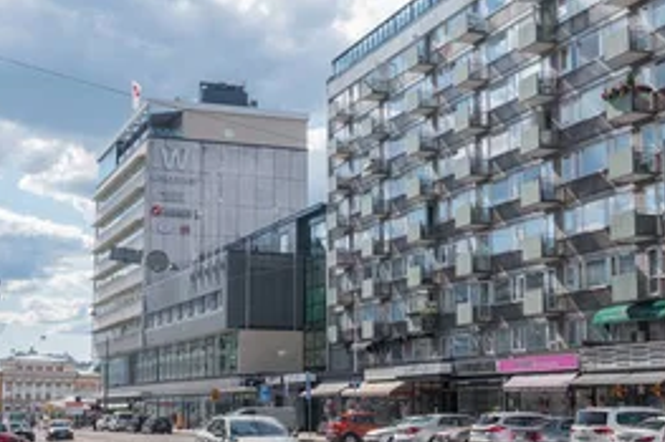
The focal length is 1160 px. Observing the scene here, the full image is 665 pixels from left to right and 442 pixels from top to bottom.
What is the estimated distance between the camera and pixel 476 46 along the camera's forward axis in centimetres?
6443

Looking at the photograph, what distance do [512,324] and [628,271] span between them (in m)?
10.9

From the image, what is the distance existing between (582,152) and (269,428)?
31.7 meters

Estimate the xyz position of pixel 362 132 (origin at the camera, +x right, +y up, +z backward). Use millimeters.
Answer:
(2070, 6056, -79367)

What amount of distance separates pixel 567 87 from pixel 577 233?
23.6ft

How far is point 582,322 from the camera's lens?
174 ft

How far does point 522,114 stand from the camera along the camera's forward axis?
193 ft

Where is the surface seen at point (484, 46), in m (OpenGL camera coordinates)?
(8.26, 9.51, -63.40)

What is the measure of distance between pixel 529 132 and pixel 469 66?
9396 millimetres

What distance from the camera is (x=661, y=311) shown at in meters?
46.3

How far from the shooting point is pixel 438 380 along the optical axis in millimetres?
63609

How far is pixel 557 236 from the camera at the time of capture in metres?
54.9

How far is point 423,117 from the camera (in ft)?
230

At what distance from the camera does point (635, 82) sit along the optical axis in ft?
162

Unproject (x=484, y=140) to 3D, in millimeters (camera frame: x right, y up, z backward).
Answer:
(8237, 4390, -63100)

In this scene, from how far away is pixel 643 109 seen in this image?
48015 millimetres

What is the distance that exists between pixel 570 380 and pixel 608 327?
303 centimetres

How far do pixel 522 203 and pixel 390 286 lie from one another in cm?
1753
